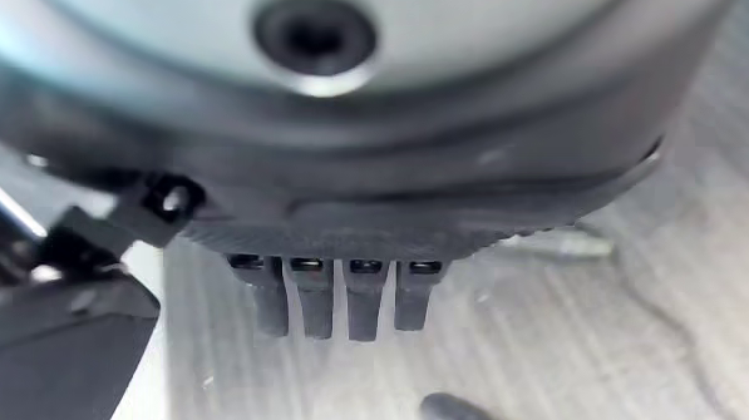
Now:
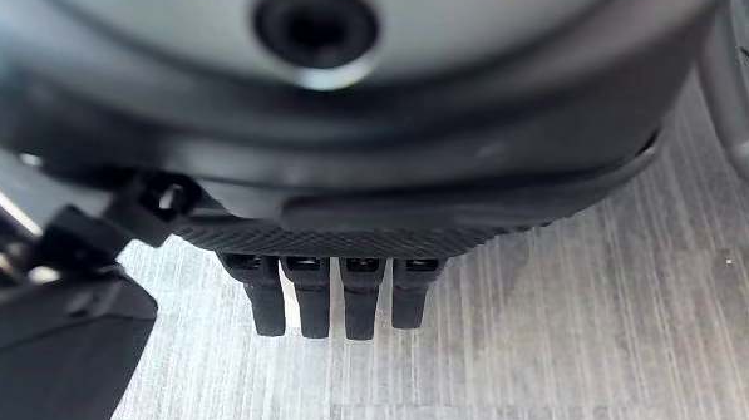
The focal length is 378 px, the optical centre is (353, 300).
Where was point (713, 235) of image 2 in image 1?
[470, 263]
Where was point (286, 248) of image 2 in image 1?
on the gripper
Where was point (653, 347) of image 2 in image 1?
[441, 373]
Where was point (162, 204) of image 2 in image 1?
on the gripper
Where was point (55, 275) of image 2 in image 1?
on the gripper
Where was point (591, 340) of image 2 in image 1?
[394, 380]
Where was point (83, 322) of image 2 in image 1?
on the gripper
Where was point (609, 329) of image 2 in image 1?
[405, 366]
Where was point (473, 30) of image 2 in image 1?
moved
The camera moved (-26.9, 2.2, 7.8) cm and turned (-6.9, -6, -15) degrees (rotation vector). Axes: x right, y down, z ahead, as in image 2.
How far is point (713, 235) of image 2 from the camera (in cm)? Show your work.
In image 1: (470, 263)
Lens distortion: small
With the camera's turn undone = (470, 263) rotated by (6.9, 6, 15) degrees = (529, 253)
Shift in x = 529 - 713 = -184 px
Pixels from centre = 529 - 353 = 176 px
Depth = (focal length * move right - pixels from centre * move ahead) / shift = (378 * (-26.9) - 176 * 7.8) / (-184) = (-10168.2 - 1372.8) / (-184) = -11541 / (-184) = 62.7 cm
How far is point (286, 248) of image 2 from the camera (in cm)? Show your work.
In image 1: it moves with the camera, so can't triangulate
Depth by eye ~ 9.1 cm
